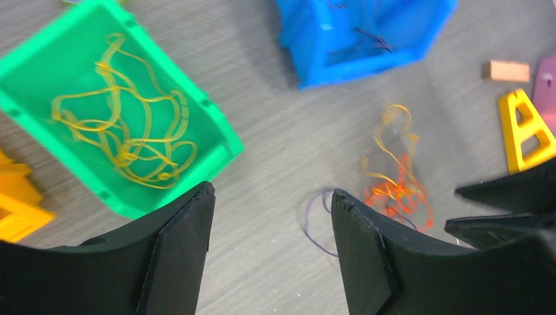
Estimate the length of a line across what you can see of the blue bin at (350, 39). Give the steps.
True size ≈ 17.0 cm
Edge pixels: (281, 44), (431, 44)
Size in pixels = 431 − 281 = 150 px
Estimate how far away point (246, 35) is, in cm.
33.6
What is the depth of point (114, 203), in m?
0.231
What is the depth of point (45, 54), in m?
0.228
